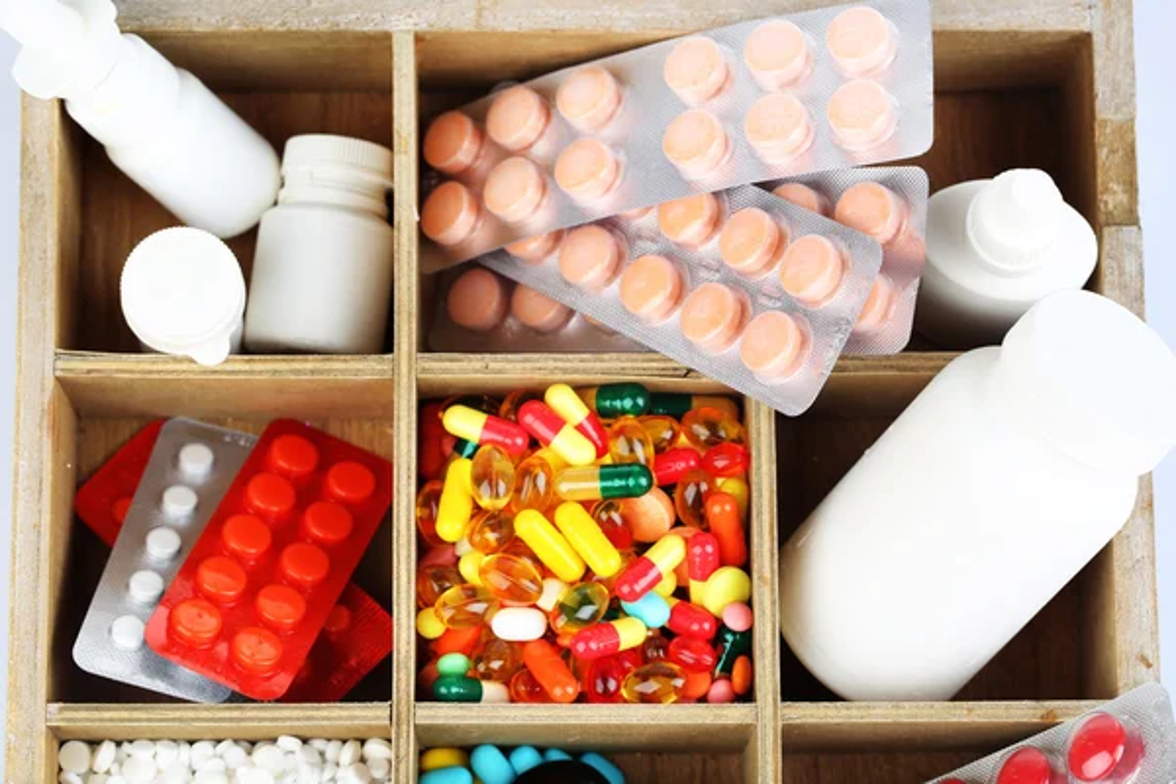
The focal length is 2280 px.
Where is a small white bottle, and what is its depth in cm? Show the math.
Pixel: (324, 251)
Endpoints: (306, 351), (345, 138)
Apparent span = √((345 - 306)² + (351 - 138)²) = 217 px
Actual span ≈ 4.9 cm
Depth = focal length × actual span / apparent span = 2280 × 4.9 / 217 = 51.5 cm
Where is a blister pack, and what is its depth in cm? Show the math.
Pixel: (720, 289)
Endpoints: (485, 257), (861, 308)
Apparent span = √((861 - 485)² + (308 - 257)²) = 379 px
Actual span ≈ 8.4 cm
Depth = focal length × actual span / apparent span = 2280 × 8.4 / 379 = 50.5 cm
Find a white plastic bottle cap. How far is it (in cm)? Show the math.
Pixel: (185, 294)
Endpoints: (151, 236), (222, 361)
Apparent span = √((222 - 151)² + (361 - 236)²) = 144 px
Actual span ≈ 3.0 cm
Depth = focal length × actual span / apparent span = 2280 × 3.0 / 144 = 47.5 cm
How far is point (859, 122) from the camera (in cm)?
49.6
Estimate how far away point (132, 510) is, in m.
0.52
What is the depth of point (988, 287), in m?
0.50
